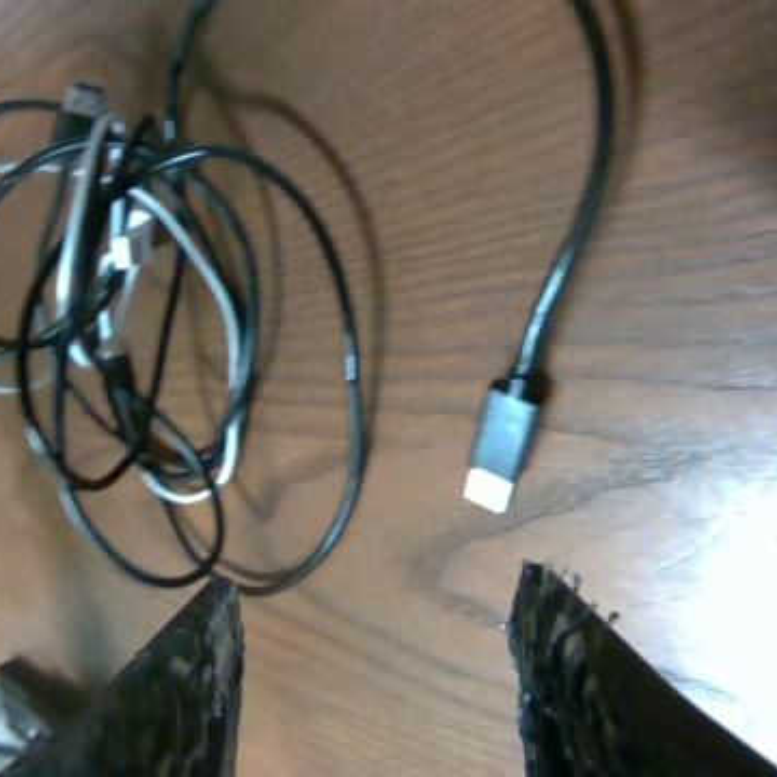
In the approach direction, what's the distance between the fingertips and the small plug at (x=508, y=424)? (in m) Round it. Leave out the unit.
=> 0.10
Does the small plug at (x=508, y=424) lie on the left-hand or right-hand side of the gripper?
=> right
